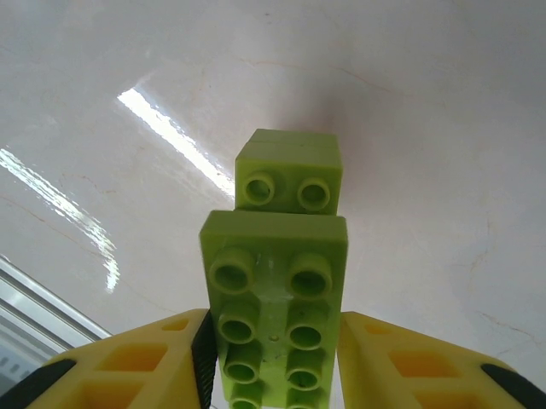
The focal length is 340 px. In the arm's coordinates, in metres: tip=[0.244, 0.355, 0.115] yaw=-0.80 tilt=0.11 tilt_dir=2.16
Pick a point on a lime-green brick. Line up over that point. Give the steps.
Lime-green brick: pixel (275, 264)
Spot straight below the gripper: (276, 324)
Gap right in the image ≈ 0.001 m
Gap up in the image ≈ 0.027 m
Image right, in the arm's axes = (cos(yaw), sin(yaw)) = (cos(-0.80), sin(-0.80)) = (0.697, -0.717)
Image up, in the arm's axes = (-sin(yaw), cos(yaw)) = (0.717, 0.697)
Move = gap right × image right + gap up × image up = 0.001 × (0.697, -0.717) + 0.027 × (0.717, 0.697) = (0.020, 0.018) m
Goal = tip + move = (0.244, 0.355) + (0.020, 0.018) = (0.264, 0.373) m
Distance to move = √(0.020² + 0.018²) = 0.027 m
Lined up before moving (within 0.02 m)? 0.027 ≥ 0.02, so no
